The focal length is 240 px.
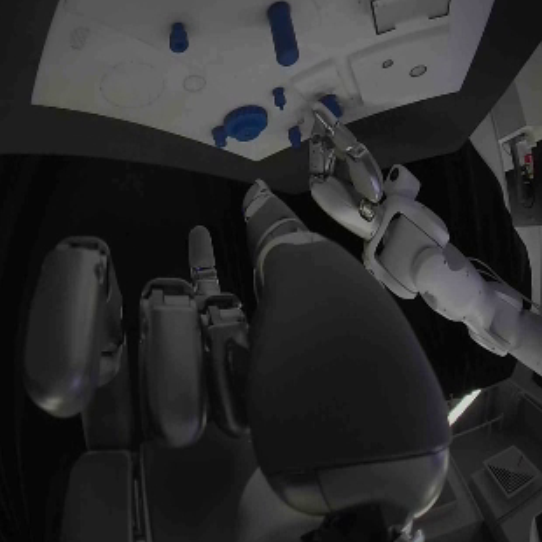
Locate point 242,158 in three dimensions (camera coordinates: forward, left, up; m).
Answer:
(0.447, 0.057, 0.182)

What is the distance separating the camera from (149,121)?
0.798ft

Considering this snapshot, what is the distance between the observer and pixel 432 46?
0.563 feet

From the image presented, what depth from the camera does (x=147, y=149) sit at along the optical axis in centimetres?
30.9

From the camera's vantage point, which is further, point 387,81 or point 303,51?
point 387,81

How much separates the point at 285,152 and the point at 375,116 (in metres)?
0.190

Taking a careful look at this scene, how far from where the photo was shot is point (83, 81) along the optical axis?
0.470 feet

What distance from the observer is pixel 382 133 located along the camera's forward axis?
1.398 ft

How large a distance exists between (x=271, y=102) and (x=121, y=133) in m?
0.199

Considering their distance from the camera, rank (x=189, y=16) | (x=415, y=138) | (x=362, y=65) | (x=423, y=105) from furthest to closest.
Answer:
(x=415, y=138) > (x=423, y=105) > (x=362, y=65) > (x=189, y=16)

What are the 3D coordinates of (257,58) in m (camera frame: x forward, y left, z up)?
(0.178, 0.010, 0.153)

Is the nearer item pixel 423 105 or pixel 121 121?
pixel 121 121

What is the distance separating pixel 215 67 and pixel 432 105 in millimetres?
359

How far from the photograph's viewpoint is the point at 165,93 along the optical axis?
0.207m

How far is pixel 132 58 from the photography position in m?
0.148

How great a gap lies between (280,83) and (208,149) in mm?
177

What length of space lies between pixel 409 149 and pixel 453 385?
1187mm

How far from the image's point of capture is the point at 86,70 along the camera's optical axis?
0.136 metres

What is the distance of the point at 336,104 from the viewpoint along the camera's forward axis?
0.895 ft

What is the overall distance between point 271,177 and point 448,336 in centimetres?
120.4

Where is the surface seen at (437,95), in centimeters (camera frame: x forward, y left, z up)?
(27.3, -26.1, 21.8)

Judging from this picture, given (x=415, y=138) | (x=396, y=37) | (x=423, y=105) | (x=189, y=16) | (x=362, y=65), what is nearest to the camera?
(x=189, y=16)

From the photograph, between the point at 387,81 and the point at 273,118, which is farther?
the point at 273,118
